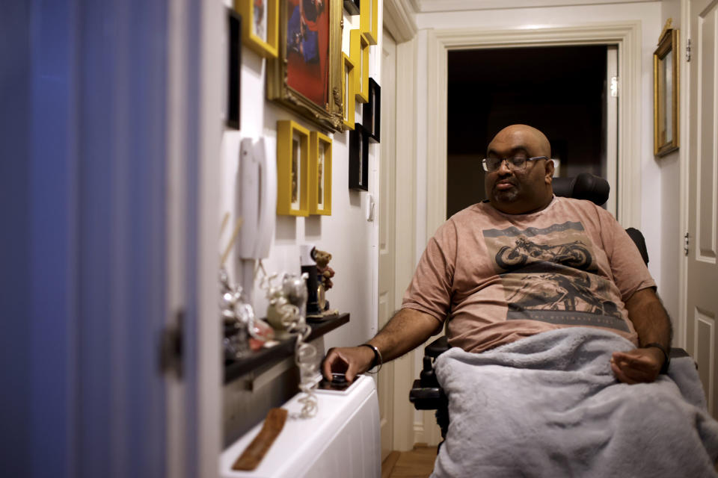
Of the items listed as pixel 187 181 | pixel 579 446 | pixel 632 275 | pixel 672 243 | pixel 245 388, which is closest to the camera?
pixel 187 181

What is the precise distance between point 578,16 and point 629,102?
0.49 m

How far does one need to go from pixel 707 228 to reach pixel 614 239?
2.18 feet

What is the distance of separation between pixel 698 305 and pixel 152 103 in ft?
7.87

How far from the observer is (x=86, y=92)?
1.92 ft

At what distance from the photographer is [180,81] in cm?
53

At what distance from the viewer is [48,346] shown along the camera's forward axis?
0.59 m

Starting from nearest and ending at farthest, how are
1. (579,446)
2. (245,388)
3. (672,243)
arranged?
(245,388), (579,446), (672,243)

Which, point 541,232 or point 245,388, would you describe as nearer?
point 245,388

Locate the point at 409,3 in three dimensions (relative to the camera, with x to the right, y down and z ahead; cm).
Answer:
(24, -110, 282)

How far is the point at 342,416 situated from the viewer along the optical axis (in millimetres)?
1104

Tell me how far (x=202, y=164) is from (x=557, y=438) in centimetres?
102

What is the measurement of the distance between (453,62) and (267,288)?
411 centimetres

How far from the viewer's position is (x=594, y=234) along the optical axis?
6.00 feet

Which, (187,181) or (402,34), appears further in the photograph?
(402,34)

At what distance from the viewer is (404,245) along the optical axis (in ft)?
9.77

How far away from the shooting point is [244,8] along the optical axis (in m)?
1.00

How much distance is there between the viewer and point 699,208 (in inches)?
91.7

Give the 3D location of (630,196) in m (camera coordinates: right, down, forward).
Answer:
(1.27, -0.20, 2.82)

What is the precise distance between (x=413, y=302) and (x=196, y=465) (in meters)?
1.31

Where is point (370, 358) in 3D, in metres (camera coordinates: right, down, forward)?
(0.03, 0.29, 1.48)

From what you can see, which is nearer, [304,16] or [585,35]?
[304,16]

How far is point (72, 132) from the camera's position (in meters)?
0.58
